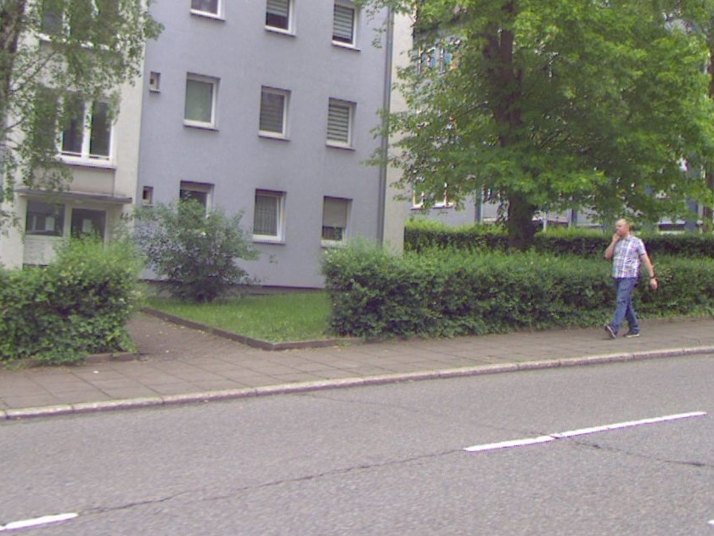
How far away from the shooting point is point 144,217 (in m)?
20.3

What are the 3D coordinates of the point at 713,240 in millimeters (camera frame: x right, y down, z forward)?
(8090, -630, 20215)

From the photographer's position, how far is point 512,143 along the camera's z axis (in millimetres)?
15843

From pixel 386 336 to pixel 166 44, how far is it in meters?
11.2

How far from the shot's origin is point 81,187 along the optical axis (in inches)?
757

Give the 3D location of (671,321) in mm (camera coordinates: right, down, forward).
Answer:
(5584, 894, 15875)

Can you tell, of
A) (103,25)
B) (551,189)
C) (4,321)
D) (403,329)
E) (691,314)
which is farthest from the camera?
(691,314)

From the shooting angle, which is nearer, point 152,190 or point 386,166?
point 152,190

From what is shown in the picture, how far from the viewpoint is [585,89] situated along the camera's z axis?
17162 mm

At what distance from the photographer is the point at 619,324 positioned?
1453 cm

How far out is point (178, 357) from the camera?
35.2 ft

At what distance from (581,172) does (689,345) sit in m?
3.36

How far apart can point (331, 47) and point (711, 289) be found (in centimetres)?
1145

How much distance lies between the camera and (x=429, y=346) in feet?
39.5

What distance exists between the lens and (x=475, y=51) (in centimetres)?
1687

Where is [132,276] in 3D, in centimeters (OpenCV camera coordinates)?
(-299, 11, 1087)

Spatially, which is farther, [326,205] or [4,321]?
[326,205]

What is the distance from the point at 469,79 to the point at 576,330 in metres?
5.53

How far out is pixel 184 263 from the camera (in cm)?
1753

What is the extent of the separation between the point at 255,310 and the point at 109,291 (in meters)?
4.45

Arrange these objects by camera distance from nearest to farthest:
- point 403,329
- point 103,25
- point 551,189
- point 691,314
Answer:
point 103,25, point 403,329, point 551,189, point 691,314

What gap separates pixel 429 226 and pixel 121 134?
11.7 metres

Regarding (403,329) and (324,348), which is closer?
(324,348)
